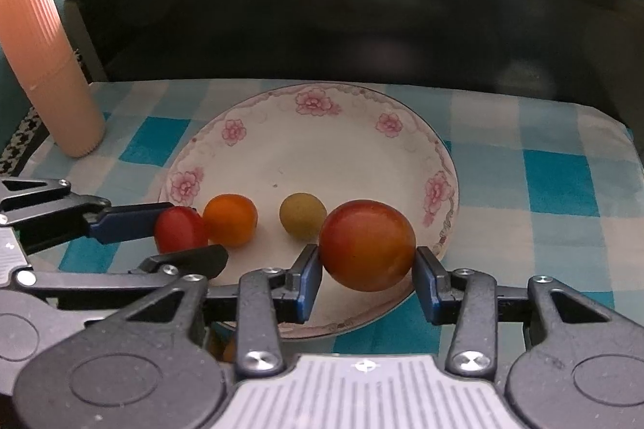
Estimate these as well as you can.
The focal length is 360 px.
Q: With the camera looking straight north, which compass direction, east or west, leads from the ribbed peach cylinder @ 79,125 toward the large fruit @ 366,239?
A: East.
Q: To focus on the ribbed peach cylinder @ 79,125 instead of the large fruit @ 366,239, should a photographer set the lens farther or nearer?
A: Farther.
Q: Is the large fruit @ 366,239's pixel column index in the image lower than the ribbed peach cylinder @ 79,125's?
A: No.
